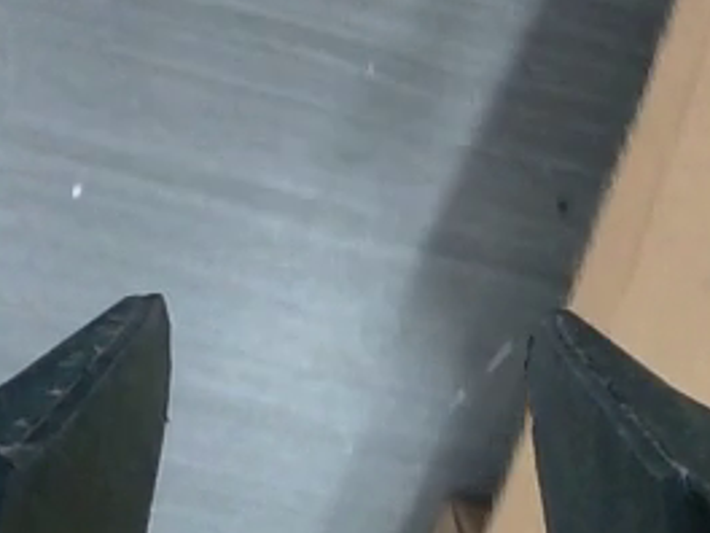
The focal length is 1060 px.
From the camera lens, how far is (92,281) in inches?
11.83

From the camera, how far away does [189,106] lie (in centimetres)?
28.8

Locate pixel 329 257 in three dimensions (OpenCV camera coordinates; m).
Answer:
(-0.007, -0.003, 0.303)

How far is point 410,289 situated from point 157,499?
0.099 meters

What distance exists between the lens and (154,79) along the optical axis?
0.936 feet

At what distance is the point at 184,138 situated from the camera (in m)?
0.291

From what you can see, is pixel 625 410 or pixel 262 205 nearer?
pixel 625 410

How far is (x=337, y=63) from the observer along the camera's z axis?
0.287 m

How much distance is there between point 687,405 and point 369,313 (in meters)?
0.207

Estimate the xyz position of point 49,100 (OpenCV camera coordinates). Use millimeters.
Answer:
(-83, -45, 285)

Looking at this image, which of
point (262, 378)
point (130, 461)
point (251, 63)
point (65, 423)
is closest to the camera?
point (65, 423)

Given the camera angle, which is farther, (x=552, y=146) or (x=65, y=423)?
(x=552, y=146)

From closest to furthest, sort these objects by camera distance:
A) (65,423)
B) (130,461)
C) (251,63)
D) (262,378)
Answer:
(65,423)
(130,461)
(251,63)
(262,378)

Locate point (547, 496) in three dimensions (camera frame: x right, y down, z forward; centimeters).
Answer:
(2.4, 2.9, 13.5)

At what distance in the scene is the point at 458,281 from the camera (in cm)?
30.8

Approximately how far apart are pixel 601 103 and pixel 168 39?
0.400 feet

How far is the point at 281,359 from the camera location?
311 millimetres

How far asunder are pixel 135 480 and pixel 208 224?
0.172 m

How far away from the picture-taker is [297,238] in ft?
0.987

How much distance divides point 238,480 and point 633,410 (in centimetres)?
23.2

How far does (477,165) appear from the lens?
0.298 m

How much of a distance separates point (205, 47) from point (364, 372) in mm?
105

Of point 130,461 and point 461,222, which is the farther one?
point 461,222
